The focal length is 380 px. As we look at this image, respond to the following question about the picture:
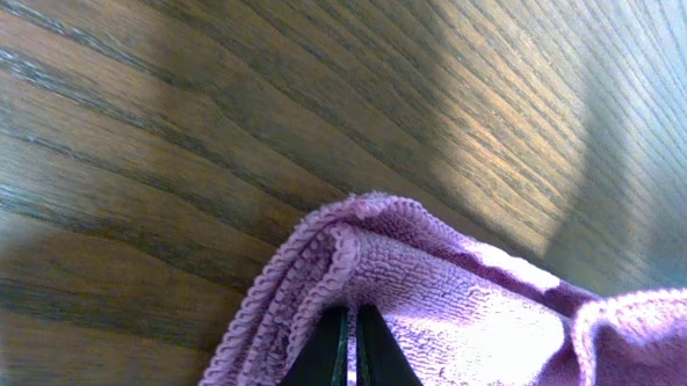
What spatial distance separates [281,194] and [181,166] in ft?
0.076

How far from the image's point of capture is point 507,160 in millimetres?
134

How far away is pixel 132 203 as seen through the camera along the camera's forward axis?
7.4 cm

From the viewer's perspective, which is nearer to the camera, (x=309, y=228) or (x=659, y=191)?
(x=309, y=228)

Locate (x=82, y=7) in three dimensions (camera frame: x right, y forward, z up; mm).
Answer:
(-45, 65, 32)

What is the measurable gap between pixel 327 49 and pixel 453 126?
4.8 centimetres

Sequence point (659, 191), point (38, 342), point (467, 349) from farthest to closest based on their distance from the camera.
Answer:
point (659, 191), point (467, 349), point (38, 342)

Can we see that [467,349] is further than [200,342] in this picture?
Yes

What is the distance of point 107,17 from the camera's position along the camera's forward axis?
6.7 centimetres

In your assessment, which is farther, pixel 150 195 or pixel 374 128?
pixel 374 128

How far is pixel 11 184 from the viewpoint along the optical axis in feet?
0.210

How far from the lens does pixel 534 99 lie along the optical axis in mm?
137

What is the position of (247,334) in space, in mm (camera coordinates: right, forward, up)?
(-21, 84, -31)

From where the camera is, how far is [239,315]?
84mm

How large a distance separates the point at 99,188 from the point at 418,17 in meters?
0.088

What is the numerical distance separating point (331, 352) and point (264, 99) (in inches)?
2.15

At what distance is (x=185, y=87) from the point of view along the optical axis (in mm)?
75

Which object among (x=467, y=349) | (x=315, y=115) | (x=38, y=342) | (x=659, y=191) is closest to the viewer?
(x=38, y=342)

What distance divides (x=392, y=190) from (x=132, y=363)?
7.4cm

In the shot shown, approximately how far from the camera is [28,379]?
7.0cm

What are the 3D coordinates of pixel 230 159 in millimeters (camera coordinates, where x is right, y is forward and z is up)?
(-25, 83, 7)

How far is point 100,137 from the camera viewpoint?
0.227ft
